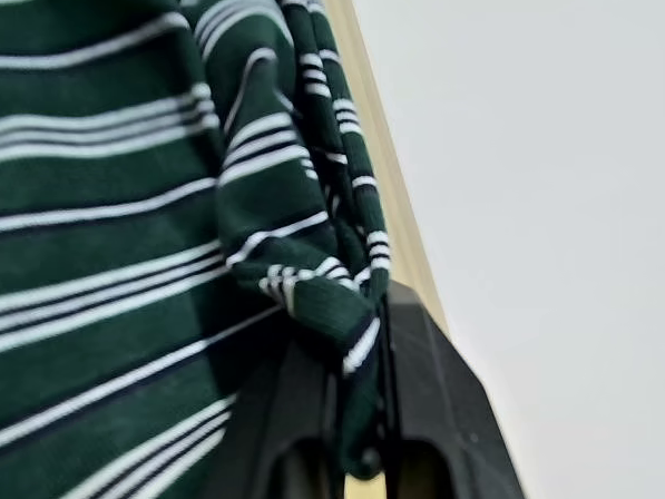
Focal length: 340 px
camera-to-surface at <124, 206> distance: 8.6 cm
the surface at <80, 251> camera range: 8.1 cm
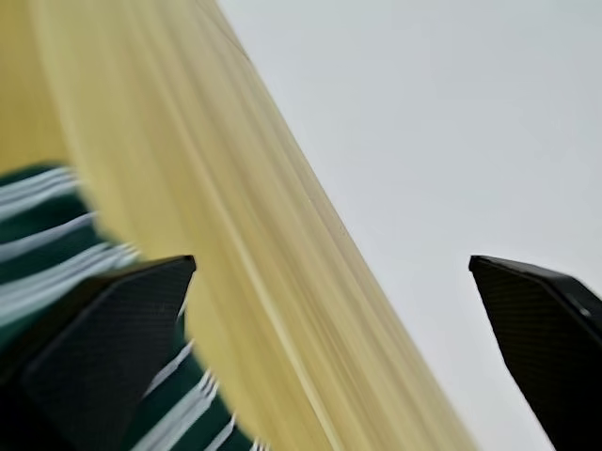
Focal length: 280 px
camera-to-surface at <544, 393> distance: 6.3 cm
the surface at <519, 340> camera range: 7.1 cm
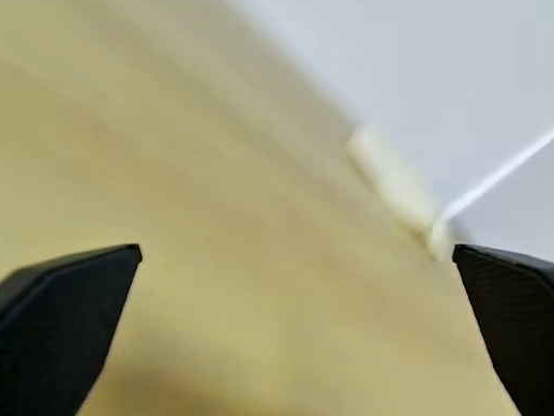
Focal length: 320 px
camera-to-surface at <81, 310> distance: 7.0 cm
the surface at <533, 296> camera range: 6.7 cm
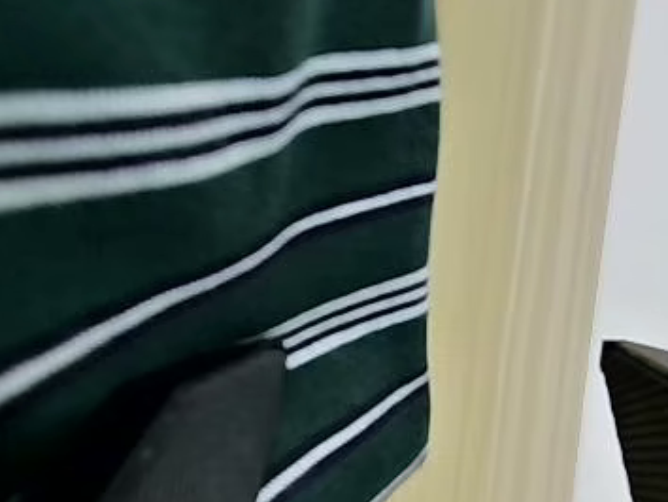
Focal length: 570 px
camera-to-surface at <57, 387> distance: 7.8 cm
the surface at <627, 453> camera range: 8.0 cm
